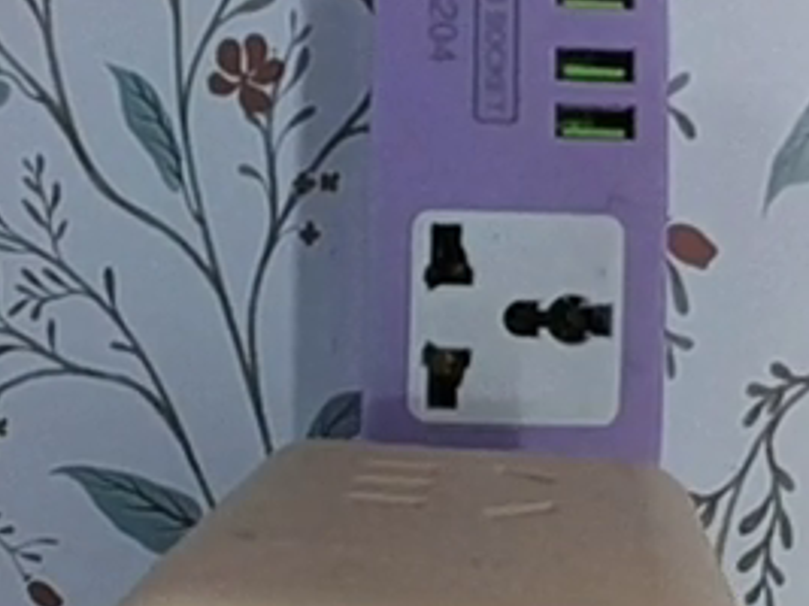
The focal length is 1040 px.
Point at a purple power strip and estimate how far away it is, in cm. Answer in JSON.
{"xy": [519, 216], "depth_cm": 16.4}
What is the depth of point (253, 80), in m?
0.20
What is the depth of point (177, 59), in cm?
19.8
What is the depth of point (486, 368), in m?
0.16
